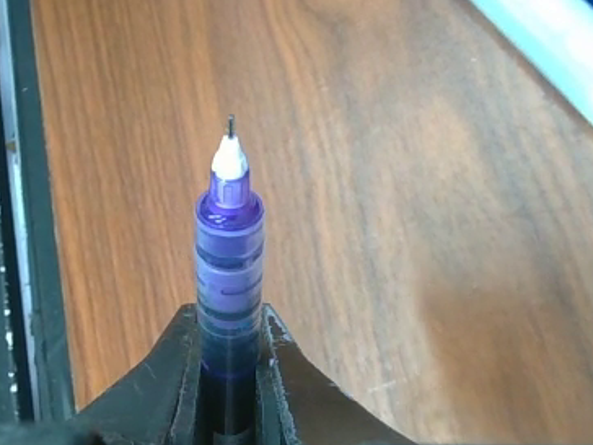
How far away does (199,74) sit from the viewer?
0.938ft

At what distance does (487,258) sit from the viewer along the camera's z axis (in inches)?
8.96

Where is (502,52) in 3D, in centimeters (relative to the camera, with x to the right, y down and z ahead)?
(7.2, -5.9, 23.4)

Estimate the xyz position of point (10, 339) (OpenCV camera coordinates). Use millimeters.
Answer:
(-145, 60, 312)

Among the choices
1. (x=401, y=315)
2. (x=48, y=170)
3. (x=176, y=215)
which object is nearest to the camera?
(x=401, y=315)

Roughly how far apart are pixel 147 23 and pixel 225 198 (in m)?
0.234

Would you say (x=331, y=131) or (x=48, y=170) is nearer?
(x=331, y=131)

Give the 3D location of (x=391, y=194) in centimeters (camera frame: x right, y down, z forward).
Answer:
(3.5, -1.0, 24.4)

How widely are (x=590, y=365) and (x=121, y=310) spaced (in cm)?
19.0

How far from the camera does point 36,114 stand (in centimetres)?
32.9

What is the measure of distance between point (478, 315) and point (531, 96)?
7.7 cm

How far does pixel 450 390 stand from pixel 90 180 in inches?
7.47

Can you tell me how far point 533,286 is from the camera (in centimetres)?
22.1

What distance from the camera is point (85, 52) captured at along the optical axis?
1.038ft

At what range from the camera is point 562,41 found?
21.3 centimetres

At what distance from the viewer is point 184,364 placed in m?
0.102

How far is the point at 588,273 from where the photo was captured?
21.4 cm

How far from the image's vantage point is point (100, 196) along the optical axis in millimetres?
302

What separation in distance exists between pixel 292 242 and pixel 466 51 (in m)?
0.096

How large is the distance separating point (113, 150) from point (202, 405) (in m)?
0.215

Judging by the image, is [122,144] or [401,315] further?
[122,144]

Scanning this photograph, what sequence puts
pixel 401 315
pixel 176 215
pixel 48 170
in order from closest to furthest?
pixel 401 315, pixel 176 215, pixel 48 170

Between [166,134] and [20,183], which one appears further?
[20,183]
